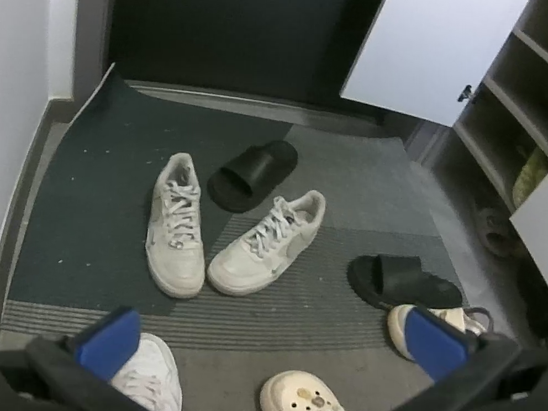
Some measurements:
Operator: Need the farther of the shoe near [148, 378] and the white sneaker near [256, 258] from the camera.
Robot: The white sneaker.
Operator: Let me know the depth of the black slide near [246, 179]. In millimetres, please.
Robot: 865 millimeters.
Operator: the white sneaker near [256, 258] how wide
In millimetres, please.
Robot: 100 millimeters.
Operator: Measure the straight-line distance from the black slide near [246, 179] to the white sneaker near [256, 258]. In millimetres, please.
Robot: 208 millimeters.
